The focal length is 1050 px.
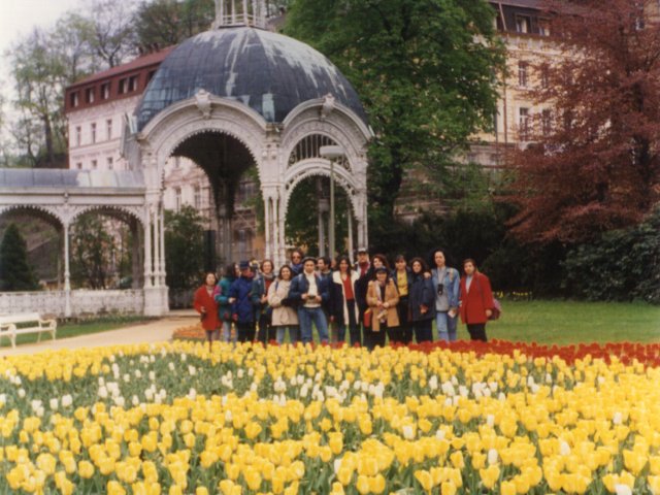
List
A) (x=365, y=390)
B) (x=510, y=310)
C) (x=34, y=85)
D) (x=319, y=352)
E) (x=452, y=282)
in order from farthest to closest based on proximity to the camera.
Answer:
1. (x=34, y=85)
2. (x=510, y=310)
3. (x=452, y=282)
4. (x=319, y=352)
5. (x=365, y=390)

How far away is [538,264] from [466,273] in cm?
1928

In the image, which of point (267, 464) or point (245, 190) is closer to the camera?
point (267, 464)

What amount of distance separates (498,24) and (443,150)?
2509cm

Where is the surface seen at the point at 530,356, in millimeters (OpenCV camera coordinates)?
(2281, 1237, 11891)

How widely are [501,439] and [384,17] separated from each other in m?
32.6

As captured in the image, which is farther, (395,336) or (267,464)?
(395,336)

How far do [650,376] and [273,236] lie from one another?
20.5 meters

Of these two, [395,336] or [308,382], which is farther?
[395,336]

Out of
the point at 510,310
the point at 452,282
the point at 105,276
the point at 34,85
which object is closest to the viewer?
the point at 452,282

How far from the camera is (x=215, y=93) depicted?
30828mm

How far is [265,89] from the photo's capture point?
30453mm

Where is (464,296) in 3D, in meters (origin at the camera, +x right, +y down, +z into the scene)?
(2.14, 0.78, 16.62)

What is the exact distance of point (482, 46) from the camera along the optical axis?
129 ft

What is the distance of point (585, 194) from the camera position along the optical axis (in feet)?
107

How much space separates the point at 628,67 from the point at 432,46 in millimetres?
7602

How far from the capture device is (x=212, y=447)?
21.2ft

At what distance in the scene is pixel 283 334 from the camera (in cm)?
1817

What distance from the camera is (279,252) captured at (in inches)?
1176

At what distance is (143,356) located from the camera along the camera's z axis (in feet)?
41.4

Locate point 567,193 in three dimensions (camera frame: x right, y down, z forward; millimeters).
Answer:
(7283, -1659, 32031)

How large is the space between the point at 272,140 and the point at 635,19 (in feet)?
39.3

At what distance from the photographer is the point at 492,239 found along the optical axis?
39.2 metres
